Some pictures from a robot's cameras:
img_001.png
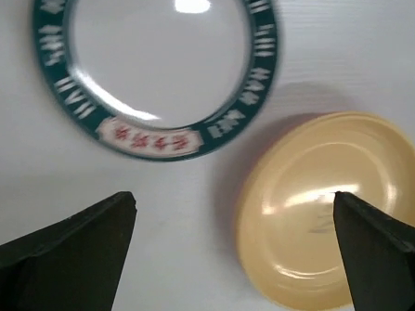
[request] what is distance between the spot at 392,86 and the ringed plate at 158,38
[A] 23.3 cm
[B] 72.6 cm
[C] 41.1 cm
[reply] A
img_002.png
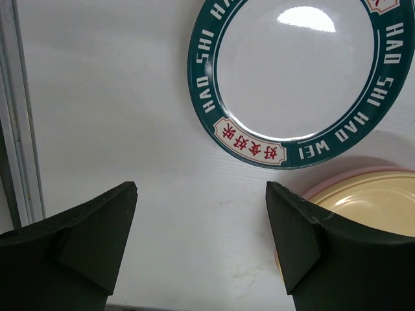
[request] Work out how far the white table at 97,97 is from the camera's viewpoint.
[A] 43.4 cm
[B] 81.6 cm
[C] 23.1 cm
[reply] C
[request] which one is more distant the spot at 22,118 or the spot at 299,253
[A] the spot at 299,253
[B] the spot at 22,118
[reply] B
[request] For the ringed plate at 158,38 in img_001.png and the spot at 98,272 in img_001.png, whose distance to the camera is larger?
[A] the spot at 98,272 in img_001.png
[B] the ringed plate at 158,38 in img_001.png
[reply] B
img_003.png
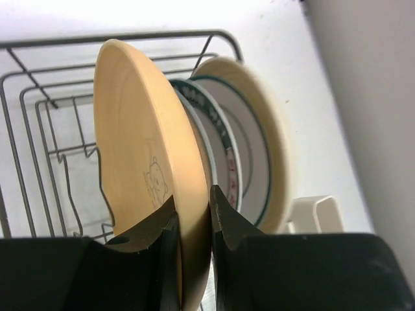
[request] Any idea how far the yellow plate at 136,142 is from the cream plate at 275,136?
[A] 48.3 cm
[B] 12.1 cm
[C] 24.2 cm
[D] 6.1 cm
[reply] B
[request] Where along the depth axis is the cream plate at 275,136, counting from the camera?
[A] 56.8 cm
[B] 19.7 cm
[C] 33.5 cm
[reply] B
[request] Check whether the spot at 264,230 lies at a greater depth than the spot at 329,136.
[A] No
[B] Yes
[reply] A
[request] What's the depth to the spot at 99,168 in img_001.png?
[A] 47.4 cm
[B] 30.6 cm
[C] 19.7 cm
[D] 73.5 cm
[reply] B
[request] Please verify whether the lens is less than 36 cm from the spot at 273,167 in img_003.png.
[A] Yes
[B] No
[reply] A
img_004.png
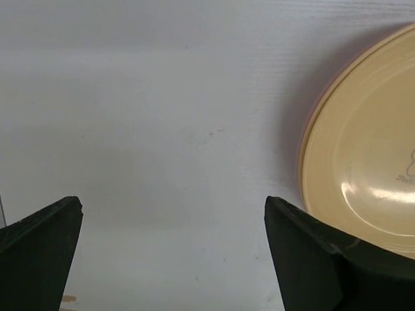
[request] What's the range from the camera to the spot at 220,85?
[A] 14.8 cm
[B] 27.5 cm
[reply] B
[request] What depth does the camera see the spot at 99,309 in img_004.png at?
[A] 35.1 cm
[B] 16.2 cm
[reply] A
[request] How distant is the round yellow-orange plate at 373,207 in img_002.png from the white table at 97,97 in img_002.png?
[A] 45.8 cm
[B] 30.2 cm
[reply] B
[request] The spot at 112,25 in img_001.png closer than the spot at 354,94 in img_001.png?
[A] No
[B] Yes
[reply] B
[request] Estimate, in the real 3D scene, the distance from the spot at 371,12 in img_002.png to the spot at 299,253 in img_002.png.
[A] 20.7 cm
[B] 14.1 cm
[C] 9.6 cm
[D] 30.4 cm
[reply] A
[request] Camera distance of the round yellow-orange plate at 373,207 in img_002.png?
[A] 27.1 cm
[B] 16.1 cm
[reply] A
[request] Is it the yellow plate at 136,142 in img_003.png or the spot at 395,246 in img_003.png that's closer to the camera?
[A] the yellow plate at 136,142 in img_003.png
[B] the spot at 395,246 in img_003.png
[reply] A
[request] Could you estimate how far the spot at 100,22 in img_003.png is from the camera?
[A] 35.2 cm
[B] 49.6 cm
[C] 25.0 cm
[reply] A
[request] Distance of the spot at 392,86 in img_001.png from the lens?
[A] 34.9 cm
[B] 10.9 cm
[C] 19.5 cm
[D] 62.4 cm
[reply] A
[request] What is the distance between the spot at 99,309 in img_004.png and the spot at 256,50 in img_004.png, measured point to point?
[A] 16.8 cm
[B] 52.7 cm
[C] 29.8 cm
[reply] C
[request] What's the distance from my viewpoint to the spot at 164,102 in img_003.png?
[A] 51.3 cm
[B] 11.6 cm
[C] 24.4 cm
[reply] B
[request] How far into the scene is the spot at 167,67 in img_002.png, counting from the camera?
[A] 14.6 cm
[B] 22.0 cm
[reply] B
